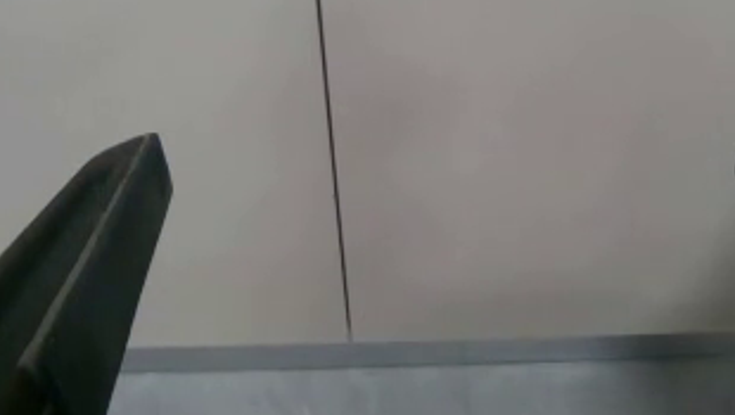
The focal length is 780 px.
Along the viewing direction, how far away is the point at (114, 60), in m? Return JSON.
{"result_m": 0.552}
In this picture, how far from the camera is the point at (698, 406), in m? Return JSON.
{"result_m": 0.822}
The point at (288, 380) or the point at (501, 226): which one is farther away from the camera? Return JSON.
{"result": "point at (288, 380)"}
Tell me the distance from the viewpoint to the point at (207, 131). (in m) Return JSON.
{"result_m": 0.593}
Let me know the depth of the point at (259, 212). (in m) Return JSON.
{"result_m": 0.648}
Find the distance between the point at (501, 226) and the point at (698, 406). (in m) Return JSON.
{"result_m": 0.354}
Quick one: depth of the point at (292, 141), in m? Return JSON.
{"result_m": 0.598}
